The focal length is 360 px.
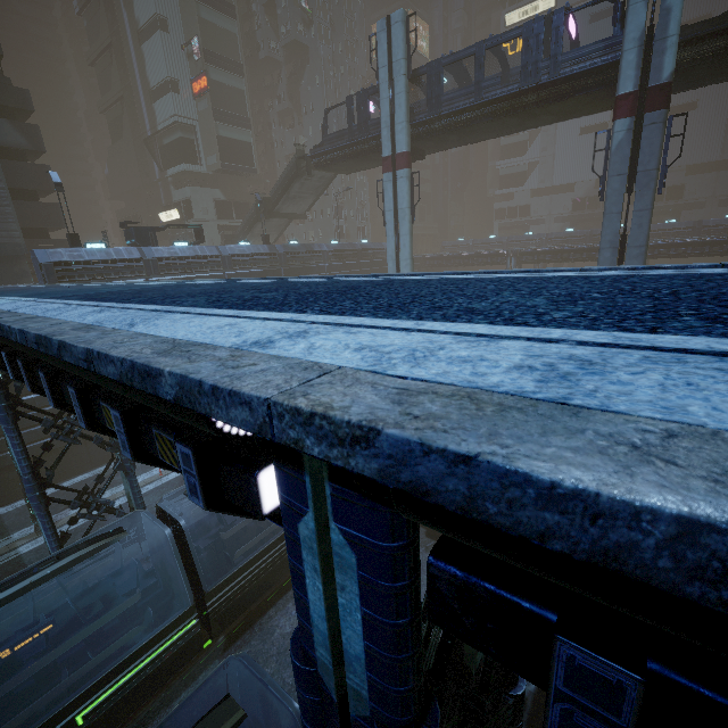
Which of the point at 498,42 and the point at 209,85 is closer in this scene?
the point at 498,42

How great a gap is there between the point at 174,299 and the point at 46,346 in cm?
214

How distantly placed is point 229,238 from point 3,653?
133ft

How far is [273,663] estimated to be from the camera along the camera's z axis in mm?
12836

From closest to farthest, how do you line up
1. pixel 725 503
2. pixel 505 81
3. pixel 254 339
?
1. pixel 725 503
2. pixel 254 339
3. pixel 505 81

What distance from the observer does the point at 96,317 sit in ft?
9.98

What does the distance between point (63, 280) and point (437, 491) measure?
94.2 feet

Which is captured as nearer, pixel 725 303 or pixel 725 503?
pixel 725 503

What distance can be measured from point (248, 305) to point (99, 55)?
7281cm

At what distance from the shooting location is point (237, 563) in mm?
13531

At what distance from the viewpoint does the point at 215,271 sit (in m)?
29.6

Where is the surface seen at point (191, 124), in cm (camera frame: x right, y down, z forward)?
(-2136, -2968, 4512)

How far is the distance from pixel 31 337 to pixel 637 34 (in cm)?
2582

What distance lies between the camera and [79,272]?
2261 centimetres

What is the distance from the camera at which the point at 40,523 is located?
11727mm

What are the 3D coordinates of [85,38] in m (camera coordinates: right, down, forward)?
(-60.36, -70.73, 79.00)

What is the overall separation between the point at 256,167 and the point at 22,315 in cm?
5468

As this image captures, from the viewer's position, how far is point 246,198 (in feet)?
171

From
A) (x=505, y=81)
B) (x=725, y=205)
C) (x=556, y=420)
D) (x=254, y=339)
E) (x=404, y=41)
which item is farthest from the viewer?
(x=725, y=205)

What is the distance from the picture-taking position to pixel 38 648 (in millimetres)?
9031

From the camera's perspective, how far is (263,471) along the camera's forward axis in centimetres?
248

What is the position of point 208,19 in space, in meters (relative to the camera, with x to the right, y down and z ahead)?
(-18.20, -40.32, 42.66)

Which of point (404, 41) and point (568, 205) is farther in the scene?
point (568, 205)
